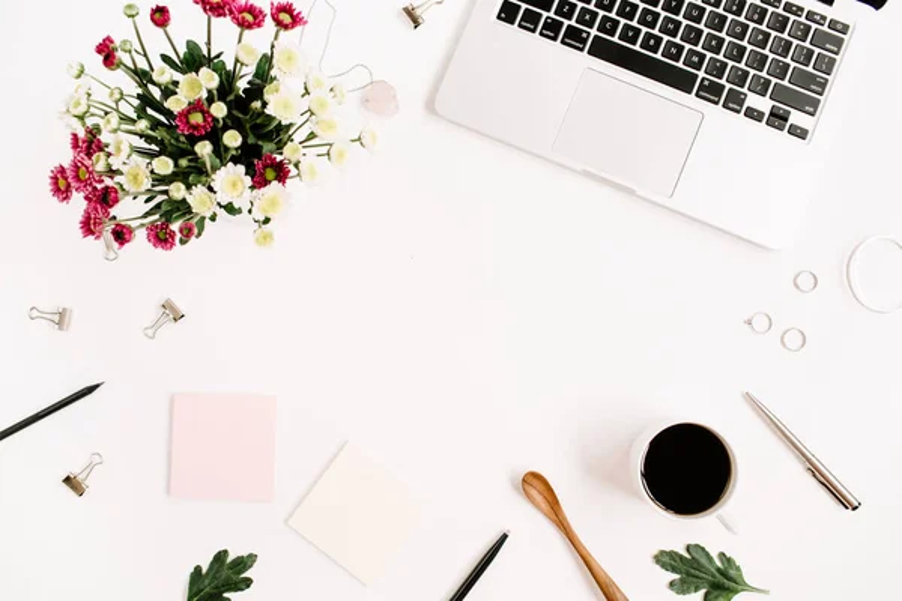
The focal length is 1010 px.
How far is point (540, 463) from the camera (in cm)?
84.4
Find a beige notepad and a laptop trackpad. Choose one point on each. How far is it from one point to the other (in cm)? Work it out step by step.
Beige notepad: at (358, 514), depth ≈ 83.4 cm
Laptop trackpad: at (627, 134), depth ≈ 82.7 cm
Offset in the image plane ≈ 38.4 cm
Depth offset = 83.4 − 82.7 = 0.7 cm
Distance = √(offset in the image plane² + depth offset²) = √(38.4² + 0.7²) = 38.4 cm
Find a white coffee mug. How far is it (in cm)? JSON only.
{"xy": [659, 507], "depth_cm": 78.9}
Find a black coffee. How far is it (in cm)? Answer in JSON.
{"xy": [687, 469], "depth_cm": 79.8}
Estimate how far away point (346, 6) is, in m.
0.843
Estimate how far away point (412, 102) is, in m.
0.844
